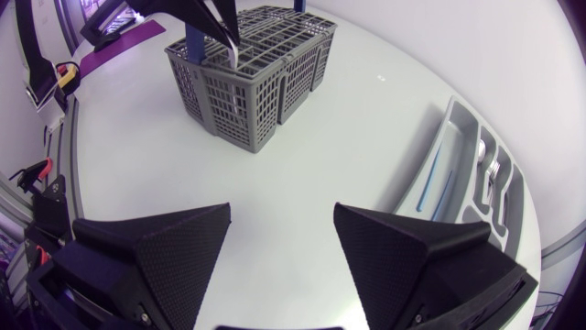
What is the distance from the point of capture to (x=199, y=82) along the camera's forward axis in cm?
21.0

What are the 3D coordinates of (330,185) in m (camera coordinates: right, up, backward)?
(0.058, -0.039, -0.254)

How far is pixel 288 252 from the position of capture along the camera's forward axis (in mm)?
204

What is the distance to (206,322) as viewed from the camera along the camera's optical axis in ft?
0.49

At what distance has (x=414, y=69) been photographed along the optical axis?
47.4 cm

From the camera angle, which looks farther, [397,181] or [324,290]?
[397,181]

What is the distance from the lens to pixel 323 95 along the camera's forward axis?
0.35m

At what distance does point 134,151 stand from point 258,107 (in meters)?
0.21

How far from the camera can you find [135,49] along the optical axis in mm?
447

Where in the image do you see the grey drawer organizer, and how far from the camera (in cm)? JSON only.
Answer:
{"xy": [458, 174], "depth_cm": 26.6}

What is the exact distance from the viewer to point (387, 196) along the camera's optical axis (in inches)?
9.83

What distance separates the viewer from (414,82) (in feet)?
1.40

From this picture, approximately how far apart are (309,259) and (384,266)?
159 millimetres

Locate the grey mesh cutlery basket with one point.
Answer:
[256, 82]

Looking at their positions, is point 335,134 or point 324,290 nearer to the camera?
point 324,290

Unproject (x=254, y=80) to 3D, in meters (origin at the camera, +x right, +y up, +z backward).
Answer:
(-0.028, 0.068, -0.181)

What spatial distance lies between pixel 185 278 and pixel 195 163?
0.699 ft

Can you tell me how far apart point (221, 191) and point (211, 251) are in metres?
0.16

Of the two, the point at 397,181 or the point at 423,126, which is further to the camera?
the point at 423,126
